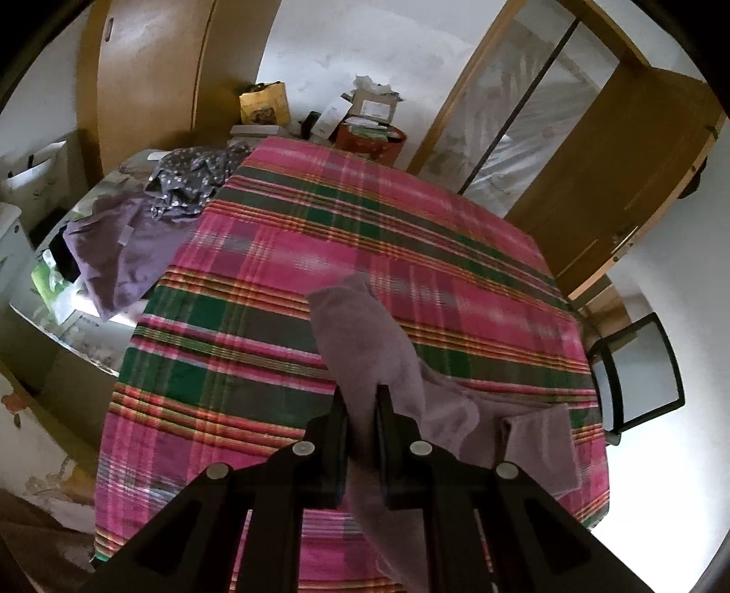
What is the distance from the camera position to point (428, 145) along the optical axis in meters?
1.247

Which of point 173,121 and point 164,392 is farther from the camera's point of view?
point 173,121

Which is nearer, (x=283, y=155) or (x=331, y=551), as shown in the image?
(x=331, y=551)

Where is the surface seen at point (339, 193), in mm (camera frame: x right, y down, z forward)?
(-39, -215, 439)

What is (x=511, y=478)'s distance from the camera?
0.209 feet

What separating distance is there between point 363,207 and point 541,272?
47.6cm

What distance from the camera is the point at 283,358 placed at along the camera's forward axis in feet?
0.852

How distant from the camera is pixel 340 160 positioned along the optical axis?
20.15 inches

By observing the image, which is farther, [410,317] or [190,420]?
[410,317]

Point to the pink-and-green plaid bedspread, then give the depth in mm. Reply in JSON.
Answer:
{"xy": [283, 283], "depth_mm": 305}

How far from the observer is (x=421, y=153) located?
1.295 meters

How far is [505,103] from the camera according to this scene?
3.683 feet

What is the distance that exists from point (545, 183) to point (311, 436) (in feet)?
6.406

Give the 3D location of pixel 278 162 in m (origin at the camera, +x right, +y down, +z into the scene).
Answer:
(-0.153, -0.290, 0.436)

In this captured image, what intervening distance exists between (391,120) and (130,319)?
133.0cm

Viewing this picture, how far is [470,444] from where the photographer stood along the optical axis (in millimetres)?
260

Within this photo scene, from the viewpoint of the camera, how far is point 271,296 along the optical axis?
0.952 feet

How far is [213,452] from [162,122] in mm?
1115
